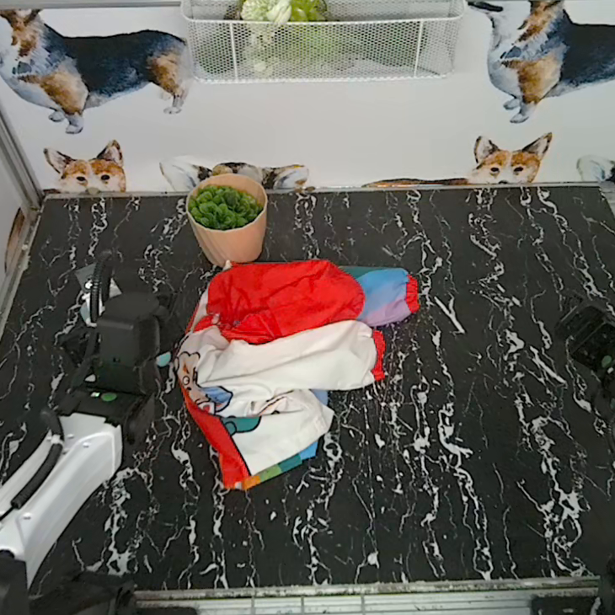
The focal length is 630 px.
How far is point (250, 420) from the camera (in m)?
0.873
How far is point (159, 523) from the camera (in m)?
0.846
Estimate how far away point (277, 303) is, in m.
0.992
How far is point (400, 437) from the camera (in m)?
0.918
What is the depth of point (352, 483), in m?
0.878
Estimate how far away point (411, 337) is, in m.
1.034
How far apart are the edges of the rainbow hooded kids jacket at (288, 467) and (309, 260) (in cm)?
33.5
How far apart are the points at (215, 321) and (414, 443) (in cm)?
36.3
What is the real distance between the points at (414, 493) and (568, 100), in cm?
73.6
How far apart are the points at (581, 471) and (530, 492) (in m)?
0.084
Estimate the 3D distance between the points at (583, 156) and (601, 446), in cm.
58.4
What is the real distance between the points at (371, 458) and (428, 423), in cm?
10.2
